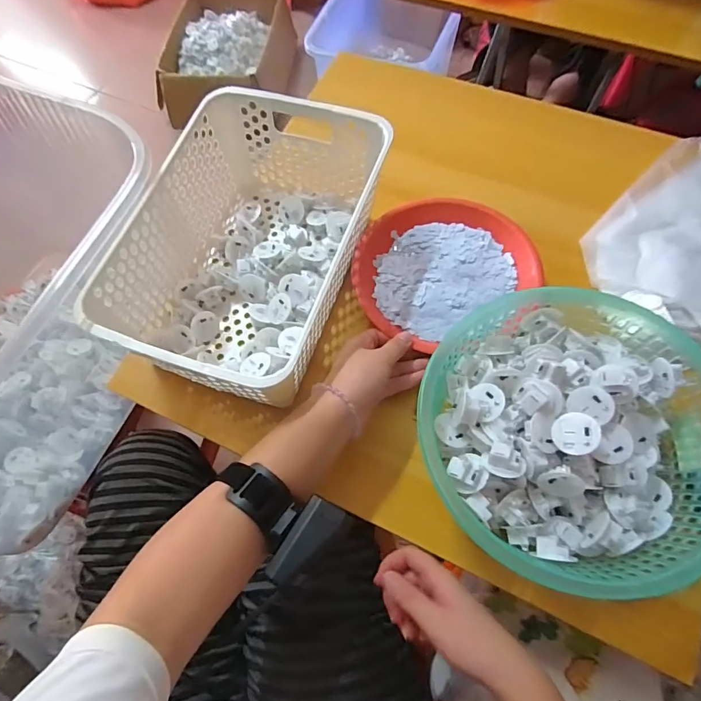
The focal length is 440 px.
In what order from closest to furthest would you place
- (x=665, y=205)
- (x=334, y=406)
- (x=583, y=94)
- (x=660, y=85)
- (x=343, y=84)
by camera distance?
(x=334, y=406), (x=665, y=205), (x=343, y=84), (x=583, y=94), (x=660, y=85)

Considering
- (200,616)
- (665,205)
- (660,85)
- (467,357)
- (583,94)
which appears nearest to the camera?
(200,616)

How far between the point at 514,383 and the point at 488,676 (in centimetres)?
22.2

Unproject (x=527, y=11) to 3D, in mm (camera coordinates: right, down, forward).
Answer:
(316, -617, 903)

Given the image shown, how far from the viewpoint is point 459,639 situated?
1.052 ft

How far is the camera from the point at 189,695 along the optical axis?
0.40 m

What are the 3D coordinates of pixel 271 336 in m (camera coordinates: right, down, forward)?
(-0.085, -0.012, 0.456)

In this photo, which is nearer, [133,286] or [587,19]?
[133,286]

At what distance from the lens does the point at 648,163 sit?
58.5cm

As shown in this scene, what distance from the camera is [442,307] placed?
48.0 centimetres

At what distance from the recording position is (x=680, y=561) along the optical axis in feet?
1.06

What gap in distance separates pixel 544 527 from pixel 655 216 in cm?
39.2

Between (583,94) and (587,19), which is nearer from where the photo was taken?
(587,19)

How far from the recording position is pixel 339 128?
48.8 cm

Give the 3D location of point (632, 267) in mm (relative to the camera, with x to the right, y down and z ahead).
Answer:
(301, -86, 519)

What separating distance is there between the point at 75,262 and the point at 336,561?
14.53 inches

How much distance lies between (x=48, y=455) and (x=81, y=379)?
0.10 m

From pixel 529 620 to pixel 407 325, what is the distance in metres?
0.35

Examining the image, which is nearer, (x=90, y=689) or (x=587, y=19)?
(x=90, y=689)

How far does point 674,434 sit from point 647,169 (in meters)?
0.34

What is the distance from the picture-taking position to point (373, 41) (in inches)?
60.82

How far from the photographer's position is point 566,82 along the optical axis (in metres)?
1.25

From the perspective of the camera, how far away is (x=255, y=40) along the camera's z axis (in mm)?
1496
